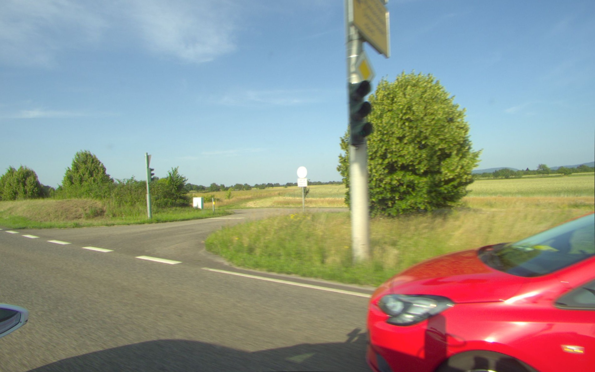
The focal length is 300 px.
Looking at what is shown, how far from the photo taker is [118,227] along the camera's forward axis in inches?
616

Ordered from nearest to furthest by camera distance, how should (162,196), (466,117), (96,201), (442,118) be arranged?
(442,118) < (466,117) < (96,201) < (162,196)

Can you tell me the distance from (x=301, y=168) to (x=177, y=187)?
14.6 meters

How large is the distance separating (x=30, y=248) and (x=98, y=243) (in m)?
1.75

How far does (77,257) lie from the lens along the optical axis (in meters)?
7.91

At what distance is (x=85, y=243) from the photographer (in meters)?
10.4

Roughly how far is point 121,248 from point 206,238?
2.61 meters

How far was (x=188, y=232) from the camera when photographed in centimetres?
1272

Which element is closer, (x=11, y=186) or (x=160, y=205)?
(x=160, y=205)

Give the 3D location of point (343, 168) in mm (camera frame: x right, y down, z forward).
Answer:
(2333, -1122, 15612)

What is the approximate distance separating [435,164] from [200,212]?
17278 mm

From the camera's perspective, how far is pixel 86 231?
46.1 ft

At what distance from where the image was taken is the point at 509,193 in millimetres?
39798

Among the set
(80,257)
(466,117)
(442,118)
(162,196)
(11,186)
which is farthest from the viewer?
(11,186)

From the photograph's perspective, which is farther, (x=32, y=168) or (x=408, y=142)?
(x=32, y=168)

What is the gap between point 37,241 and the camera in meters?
11.1

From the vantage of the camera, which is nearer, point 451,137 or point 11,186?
point 451,137

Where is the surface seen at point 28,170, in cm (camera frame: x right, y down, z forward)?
(-3771, -283, 4260)

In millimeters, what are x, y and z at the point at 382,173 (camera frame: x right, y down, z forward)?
(3648, -750, 13157)

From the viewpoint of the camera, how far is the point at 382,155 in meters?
13.4

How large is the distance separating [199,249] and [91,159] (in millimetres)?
33223

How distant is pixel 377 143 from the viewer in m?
13.3

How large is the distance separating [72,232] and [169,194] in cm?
1218
